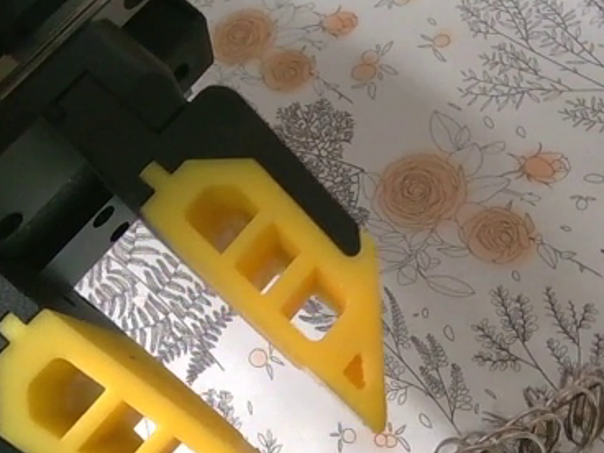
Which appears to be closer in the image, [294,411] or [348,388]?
[348,388]

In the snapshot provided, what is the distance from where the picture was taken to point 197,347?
0.285m

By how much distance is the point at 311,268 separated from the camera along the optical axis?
11.8cm

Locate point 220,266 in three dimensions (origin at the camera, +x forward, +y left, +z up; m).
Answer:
(0.114, 0.014, -0.007)

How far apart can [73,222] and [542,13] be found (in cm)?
27.0

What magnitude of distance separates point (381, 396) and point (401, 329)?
0.145 m

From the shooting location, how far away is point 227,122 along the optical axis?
11.5 cm

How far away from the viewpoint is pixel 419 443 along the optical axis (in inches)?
9.50

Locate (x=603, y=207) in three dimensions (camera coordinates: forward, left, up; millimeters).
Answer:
(267, -127, 8)

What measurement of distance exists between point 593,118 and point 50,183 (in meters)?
0.248

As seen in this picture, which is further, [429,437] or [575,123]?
[575,123]

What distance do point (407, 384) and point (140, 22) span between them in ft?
0.573

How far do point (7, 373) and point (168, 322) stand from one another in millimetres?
192

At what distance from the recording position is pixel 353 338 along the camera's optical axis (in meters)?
0.119

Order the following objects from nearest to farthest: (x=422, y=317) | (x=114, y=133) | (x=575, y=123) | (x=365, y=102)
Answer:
(x=114, y=133) < (x=422, y=317) < (x=575, y=123) < (x=365, y=102)

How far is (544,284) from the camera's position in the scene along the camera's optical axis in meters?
0.258

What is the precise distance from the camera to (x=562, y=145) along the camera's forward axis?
0.286 metres

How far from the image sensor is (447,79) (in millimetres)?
319

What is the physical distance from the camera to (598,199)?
0.269 m

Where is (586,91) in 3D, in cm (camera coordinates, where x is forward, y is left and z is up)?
(29.5, -13.2, 6.3)

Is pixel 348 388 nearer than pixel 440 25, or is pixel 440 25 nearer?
pixel 348 388

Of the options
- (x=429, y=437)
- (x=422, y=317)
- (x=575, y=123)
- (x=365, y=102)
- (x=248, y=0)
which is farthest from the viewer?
(x=248, y=0)

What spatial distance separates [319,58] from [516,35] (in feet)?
0.332
